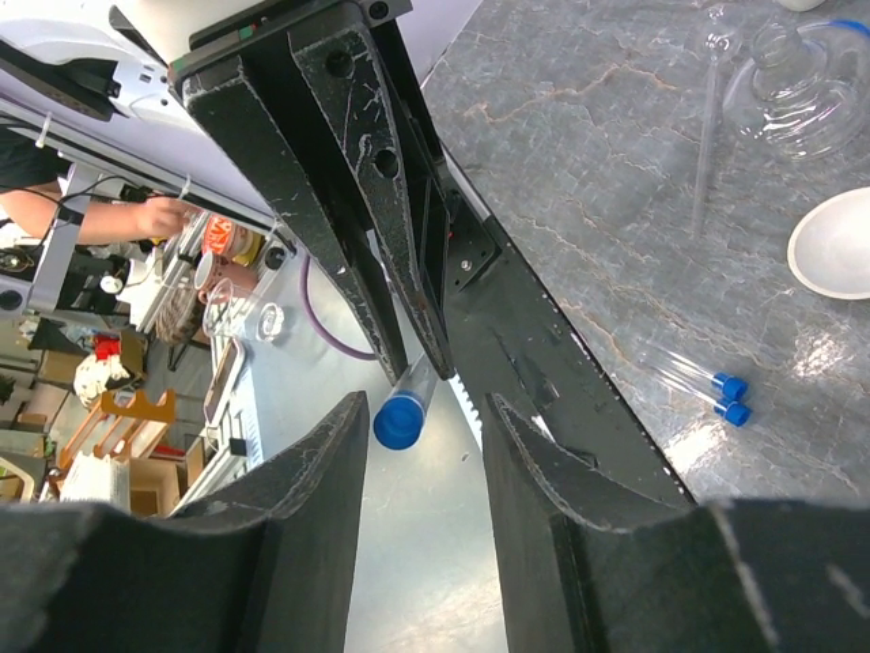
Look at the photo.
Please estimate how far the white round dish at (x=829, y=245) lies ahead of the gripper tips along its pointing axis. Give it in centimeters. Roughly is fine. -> 15
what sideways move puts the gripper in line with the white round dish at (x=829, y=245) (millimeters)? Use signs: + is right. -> +231
